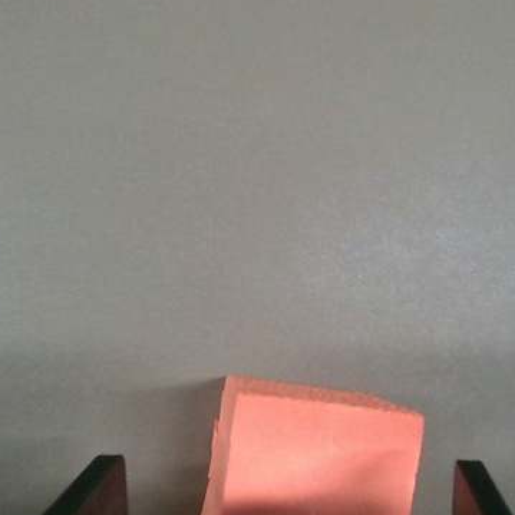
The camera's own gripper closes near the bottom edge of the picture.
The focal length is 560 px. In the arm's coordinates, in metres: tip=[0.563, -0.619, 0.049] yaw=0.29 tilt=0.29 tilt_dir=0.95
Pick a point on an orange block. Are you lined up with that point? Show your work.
Orange block: pixel (313, 468)
Spot straight below the gripper: (291, 491)
Gap right in the image ≈ 0.005 m
Gap up in the image ≈ 0.008 m
Image right, in the arm's axes = (cos(yaw), sin(yaw)) = (cos(0.29), sin(0.29)) = (0.958, 0.286)
Image up, in the arm's axes = (-sin(yaw), cos(yaw)) = (-0.286, 0.958)
Move = gap right × image right + gap up × image up = 0.005 × (0.958, 0.286) + 0.008 × (-0.286, 0.958) = (0.003, 0.009) m
New position = tip + move = (0.563, -0.619) + (0.003, 0.009) = (0.566, -0.610) m
Length of the move = √(0.003² + 0.009²) = 0.009 m
Lined up (within 0.02 m)? 0.009 < 0.02, so yes
